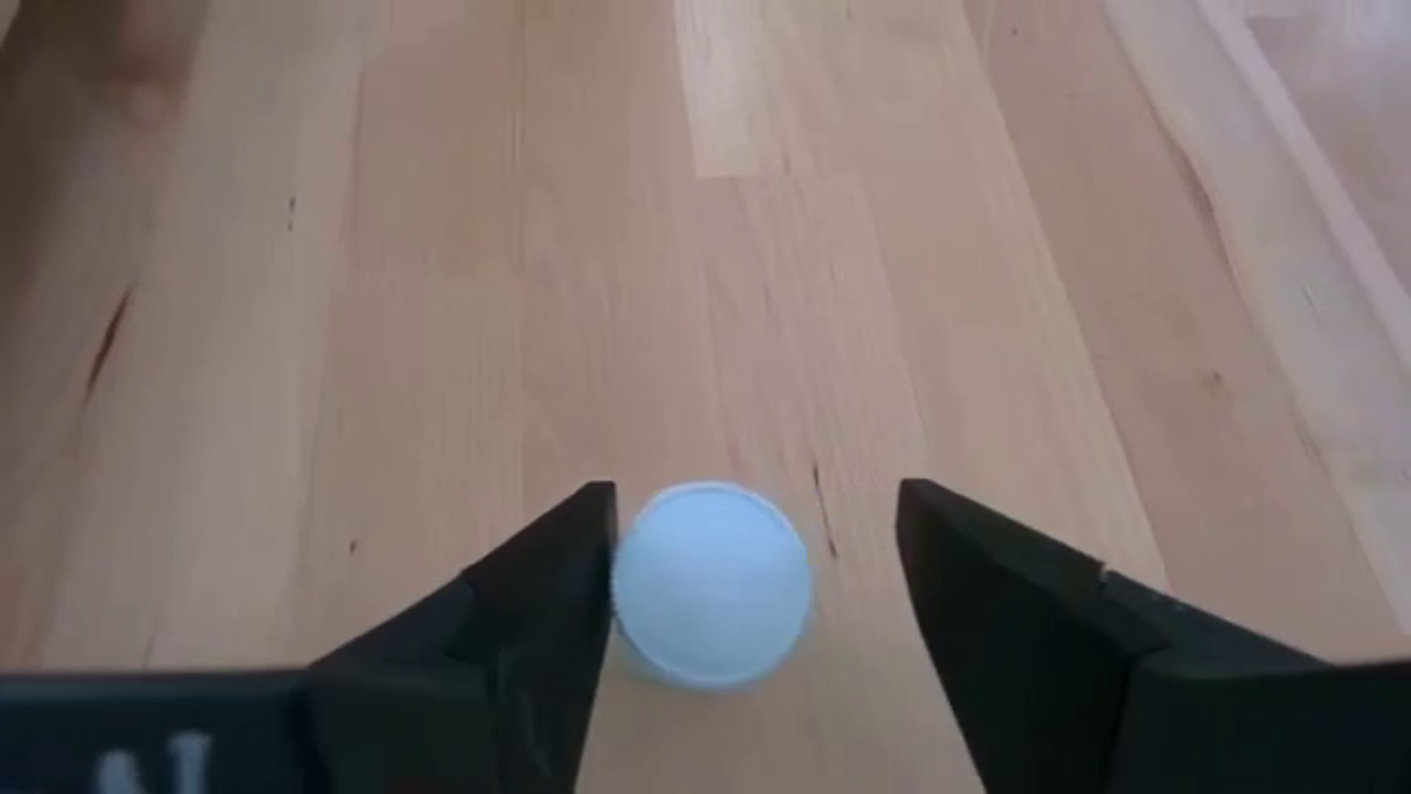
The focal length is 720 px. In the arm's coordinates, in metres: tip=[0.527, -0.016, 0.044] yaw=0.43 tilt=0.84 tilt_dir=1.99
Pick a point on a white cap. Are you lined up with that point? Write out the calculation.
White cap: pixel (713, 581)
Where the gripper would land if lowered vertically: (773, 516)
Gap right in the picture ≈ -0.009 m
Gap up in the picture ≈ -0.013 m
Picture right, in the arm's axes = (cos(yaw), sin(yaw)) = (cos(0.43), sin(0.43)) = (0.909, 0.417)
Picture up, in the arm's axes = (-sin(yaw), cos(yaw)) = (-0.417, 0.909)
Move = gap right × picture right + gap up × picture up = -0.009 × (0.909, 0.417) + (-0.013) × (-0.417, 0.909) = (-0.003, -0.016) m
New position = tip + move = (0.527, -0.016) + (-0.003, -0.016) = (0.524, -0.032) m
Length of the move = √((-0.003)² + (-0.016)²) = 0.016 m
Lined up (within 0.02 m)? 0.016 < 0.02, so yes
